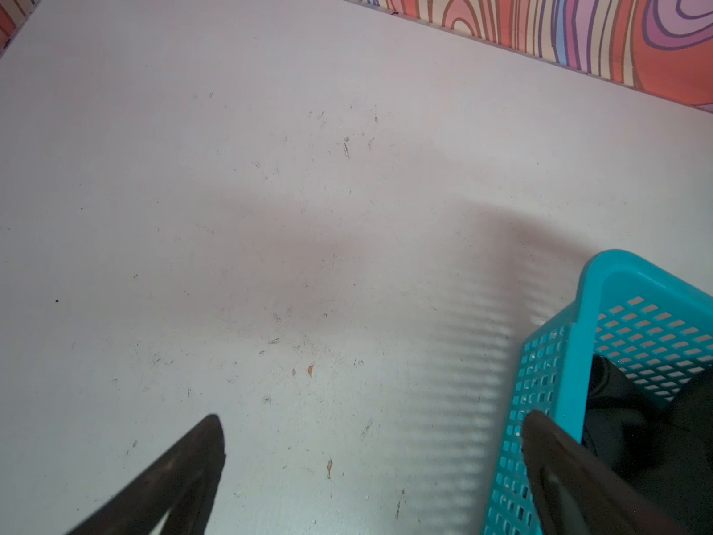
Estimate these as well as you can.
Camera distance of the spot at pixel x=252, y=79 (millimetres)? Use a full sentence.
Along the camera's viewing axis, the spot at pixel x=252, y=79 is 309 millimeters out.

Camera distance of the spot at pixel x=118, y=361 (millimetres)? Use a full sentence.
Along the camera's viewing axis, the spot at pixel x=118, y=361 is 215 millimeters out.

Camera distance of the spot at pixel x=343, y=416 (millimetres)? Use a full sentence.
Along the camera's viewing axis, the spot at pixel x=343, y=416 is 227 millimeters out.

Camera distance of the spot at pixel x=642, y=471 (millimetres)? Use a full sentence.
Along the camera's viewing axis, the spot at pixel x=642, y=471 is 225 millimeters out.

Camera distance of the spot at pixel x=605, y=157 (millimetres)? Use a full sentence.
Along the camera's viewing axis, the spot at pixel x=605, y=157 is 363 millimeters out.

